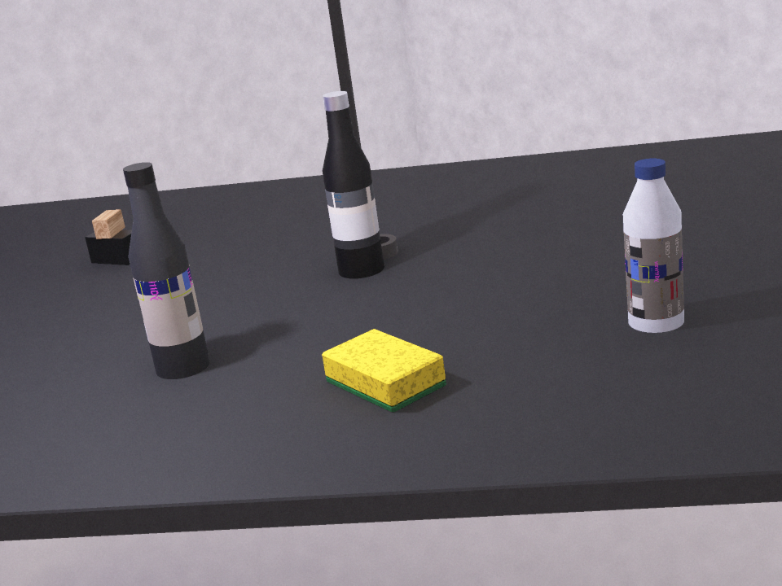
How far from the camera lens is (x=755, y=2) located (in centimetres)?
312.0

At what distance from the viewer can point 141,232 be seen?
3.688ft

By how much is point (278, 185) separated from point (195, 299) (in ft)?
2.219

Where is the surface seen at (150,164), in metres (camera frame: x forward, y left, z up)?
(1.117, 0.247, 0.132)

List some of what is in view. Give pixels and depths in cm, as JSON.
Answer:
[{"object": "bottle", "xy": [163, 282], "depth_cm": 113.4}]

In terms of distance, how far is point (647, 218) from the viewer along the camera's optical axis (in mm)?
1085

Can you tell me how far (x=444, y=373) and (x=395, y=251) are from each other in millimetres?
390

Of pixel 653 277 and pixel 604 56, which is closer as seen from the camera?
pixel 653 277

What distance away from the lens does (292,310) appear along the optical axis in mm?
1312

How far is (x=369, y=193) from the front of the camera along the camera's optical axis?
1.351 m

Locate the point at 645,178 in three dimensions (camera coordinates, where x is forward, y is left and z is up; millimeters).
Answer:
(1082, -253, 114)

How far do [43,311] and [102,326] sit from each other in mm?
124

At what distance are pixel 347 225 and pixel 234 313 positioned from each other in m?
0.178

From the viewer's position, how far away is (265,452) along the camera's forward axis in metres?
1.008

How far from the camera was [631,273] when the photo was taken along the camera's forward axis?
1.120 meters

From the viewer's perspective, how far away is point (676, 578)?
2.131 metres

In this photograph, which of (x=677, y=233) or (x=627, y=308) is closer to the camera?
(x=677, y=233)
